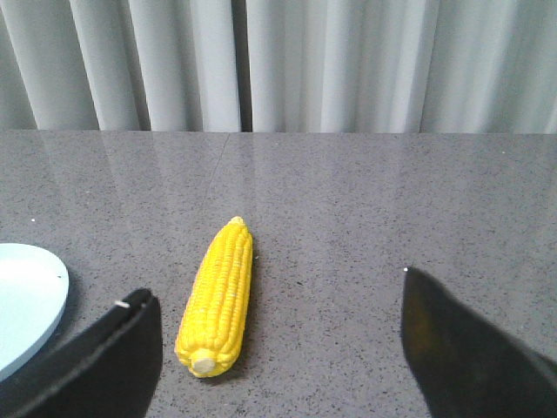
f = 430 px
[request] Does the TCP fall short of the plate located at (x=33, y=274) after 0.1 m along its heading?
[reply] Yes
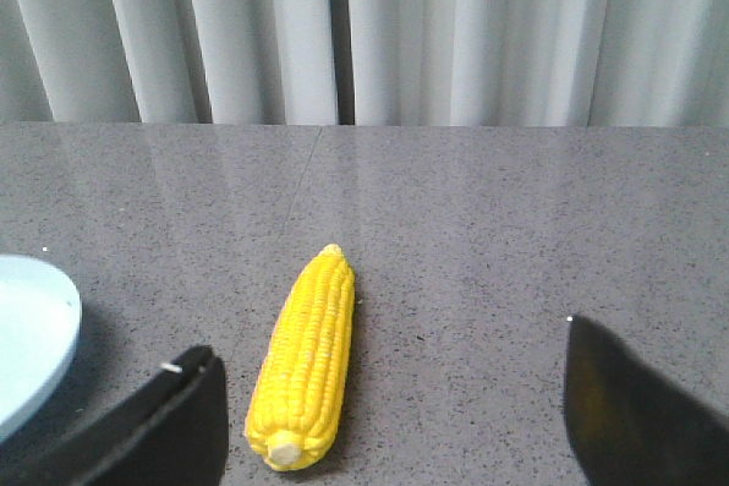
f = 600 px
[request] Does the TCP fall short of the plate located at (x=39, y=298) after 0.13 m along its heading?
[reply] Yes
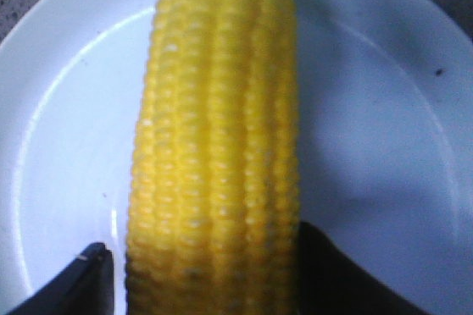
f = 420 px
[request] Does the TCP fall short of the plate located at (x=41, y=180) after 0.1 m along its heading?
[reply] No
